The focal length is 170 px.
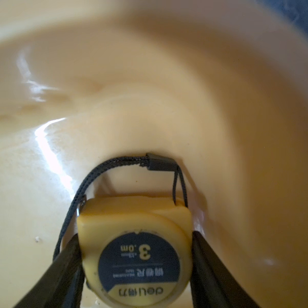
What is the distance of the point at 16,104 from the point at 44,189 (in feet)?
0.149

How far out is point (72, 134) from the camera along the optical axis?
88mm

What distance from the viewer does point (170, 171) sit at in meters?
0.100

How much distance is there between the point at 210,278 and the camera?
0.220ft

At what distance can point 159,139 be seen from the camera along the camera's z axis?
95 mm

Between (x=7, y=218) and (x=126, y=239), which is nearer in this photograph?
(x=126, y=239)

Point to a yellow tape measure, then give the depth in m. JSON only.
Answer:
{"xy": [133, 220], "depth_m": 0.077}

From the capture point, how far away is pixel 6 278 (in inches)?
4.30

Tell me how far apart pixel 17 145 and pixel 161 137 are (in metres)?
0.078

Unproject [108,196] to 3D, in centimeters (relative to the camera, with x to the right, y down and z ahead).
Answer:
(-2.7, 2.3, 9.9)

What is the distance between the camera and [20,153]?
0.087 m

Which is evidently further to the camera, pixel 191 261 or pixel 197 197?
pixel 197 197

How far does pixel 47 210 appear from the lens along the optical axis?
0.099 meters

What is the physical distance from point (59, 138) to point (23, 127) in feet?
0.061

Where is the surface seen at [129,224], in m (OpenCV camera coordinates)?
(-0.011, 0.029, 0.077)

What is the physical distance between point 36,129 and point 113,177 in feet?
0.153

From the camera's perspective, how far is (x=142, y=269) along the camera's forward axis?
0.256ft
